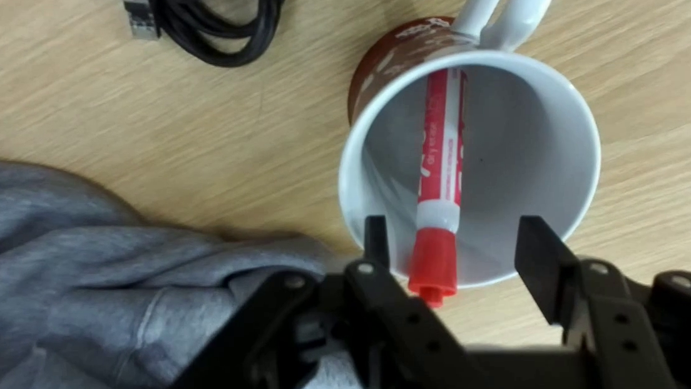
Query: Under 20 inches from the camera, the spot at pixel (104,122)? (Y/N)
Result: Y
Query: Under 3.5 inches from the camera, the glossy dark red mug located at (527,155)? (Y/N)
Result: N
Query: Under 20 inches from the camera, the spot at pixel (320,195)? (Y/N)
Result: Y
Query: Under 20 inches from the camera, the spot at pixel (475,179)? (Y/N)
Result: Y
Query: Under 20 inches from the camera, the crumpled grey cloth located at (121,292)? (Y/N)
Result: Y
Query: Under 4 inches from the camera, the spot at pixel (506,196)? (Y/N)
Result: N
